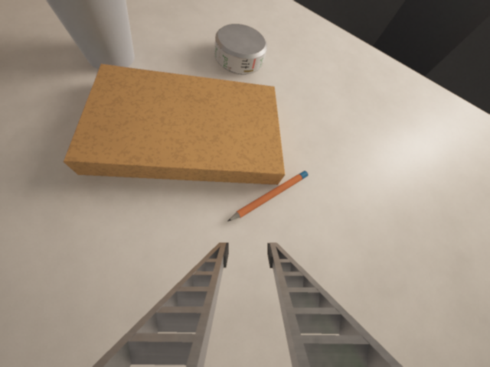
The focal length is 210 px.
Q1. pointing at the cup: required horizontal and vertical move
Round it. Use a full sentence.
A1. The planar move that aligns the end effector with the cup is 0.18 m left and 0.20 m up.

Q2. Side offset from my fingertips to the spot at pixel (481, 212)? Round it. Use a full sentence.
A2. The left/right gap between the gripper fingers and the spot at pixel (481, 212) measures 0.35 m right.

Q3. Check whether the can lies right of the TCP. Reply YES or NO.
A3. NO

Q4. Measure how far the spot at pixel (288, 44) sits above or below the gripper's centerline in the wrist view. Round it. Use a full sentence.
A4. To line the gripper up with the spot at pixel (288, 44) in its own frame, it must move 0.26 m up.

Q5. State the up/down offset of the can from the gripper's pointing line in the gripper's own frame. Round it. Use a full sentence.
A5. In the wrist camera image, the vertical offset of the can from the gripper's pointing line is 0.21 m up.

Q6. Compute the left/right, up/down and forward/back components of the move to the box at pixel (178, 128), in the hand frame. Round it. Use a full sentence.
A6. In gripper coordinates, the offset from the fingertips to the box is 0.08 m left, 0.08 m up and 0.14 m forward.

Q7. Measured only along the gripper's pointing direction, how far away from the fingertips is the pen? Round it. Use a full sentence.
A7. The along-axis distance from the fingertips to the pen works out to 0.13 m.

